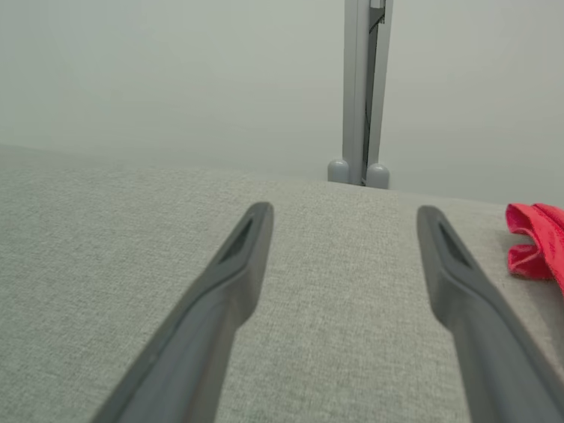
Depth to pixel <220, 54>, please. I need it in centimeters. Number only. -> 59.7
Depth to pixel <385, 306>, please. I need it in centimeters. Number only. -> 20.9
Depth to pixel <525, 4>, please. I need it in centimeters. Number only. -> 39.9
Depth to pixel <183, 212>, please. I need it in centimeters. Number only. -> 31.0
